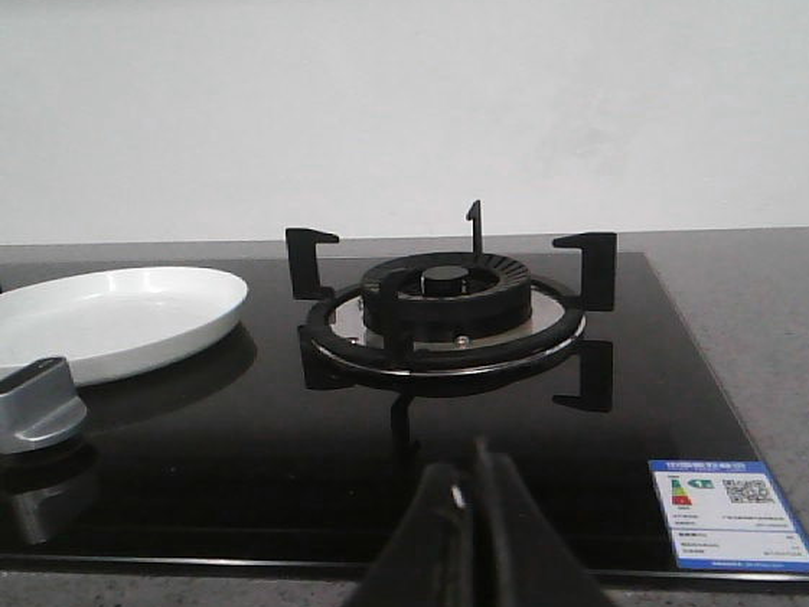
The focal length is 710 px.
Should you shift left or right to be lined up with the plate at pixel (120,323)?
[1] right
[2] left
2
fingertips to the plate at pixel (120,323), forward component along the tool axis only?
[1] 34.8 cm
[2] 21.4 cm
1
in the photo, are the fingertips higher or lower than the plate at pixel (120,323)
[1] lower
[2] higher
1
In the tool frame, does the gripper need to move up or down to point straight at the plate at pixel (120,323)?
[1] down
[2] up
1
